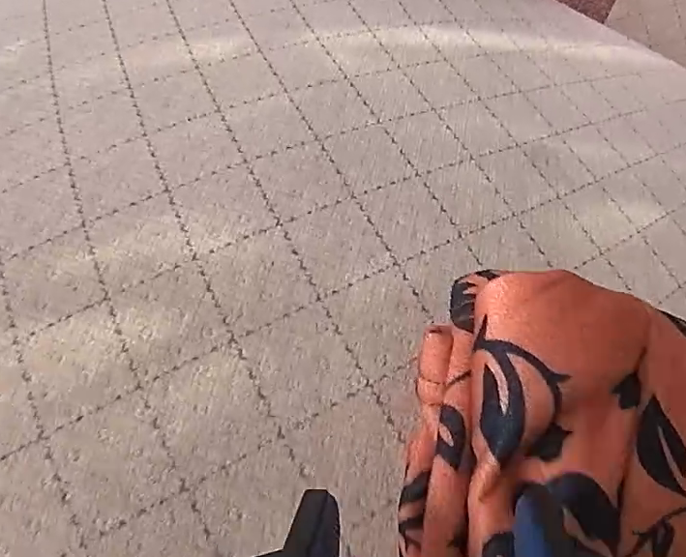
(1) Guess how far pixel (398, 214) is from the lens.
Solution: 9.3 in
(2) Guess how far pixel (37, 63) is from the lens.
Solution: 10.0 in
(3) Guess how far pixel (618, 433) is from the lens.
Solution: 5.5 in
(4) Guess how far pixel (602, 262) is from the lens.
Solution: 9.9 in
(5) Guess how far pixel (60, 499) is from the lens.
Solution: 5.8 in
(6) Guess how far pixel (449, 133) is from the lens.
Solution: 10.9 in
